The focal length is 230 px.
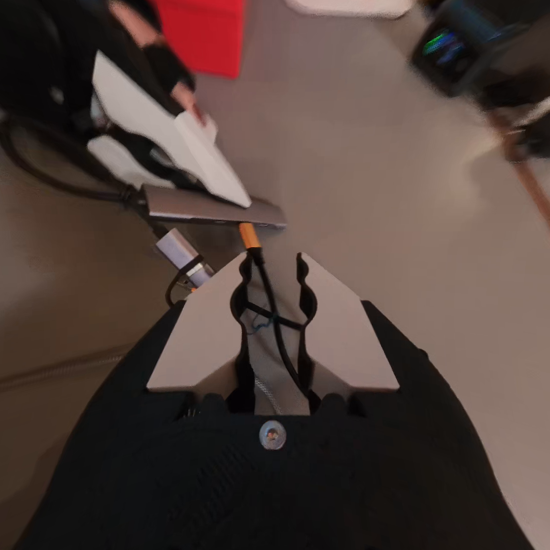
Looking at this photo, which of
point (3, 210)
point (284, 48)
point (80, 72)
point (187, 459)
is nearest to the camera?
point (187, 459)

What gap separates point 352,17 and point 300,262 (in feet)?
1.179

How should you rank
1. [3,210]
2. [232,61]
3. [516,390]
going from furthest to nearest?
[232,61] > [516,390] > [3,210]

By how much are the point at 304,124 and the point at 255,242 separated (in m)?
0.157

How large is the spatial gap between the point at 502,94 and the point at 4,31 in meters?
0.458

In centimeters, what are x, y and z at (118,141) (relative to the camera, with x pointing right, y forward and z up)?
(-9.5, 14.0, 8.1)

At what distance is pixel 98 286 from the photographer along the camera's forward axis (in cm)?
16.7

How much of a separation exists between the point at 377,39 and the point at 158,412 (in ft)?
1.373

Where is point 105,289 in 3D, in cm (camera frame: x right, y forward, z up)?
(-12.3, 16.8, -1.0)

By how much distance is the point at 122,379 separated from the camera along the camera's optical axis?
6.6 cm

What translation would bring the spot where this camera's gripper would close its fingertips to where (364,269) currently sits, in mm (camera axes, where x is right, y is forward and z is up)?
(78, 49, -9)

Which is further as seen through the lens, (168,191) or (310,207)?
(310,207)

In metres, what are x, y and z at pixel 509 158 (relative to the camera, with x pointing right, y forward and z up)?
(0.266, 0.261, 0.132)

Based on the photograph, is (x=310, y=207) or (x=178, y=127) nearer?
(x=178, y=127)

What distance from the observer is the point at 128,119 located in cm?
12.9

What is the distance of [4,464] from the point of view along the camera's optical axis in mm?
135

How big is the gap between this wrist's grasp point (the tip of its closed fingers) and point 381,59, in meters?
0.297

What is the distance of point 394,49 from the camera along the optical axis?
280mm

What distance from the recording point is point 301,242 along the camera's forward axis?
0.200 metres

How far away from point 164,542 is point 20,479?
179 millimetres

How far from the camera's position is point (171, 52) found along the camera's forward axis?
134 millimetres

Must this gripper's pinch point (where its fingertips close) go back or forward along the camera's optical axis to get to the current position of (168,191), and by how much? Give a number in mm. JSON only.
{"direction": "back", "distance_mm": 19}

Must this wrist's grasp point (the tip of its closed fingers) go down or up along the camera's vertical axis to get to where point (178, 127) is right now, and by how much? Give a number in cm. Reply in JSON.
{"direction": "up", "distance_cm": 6.8}

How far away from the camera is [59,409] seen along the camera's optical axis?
0.145 metres

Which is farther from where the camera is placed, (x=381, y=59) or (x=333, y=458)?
(x=381, y=59)

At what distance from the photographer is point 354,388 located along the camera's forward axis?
0.063 metres

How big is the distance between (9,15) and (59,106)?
0.034 m
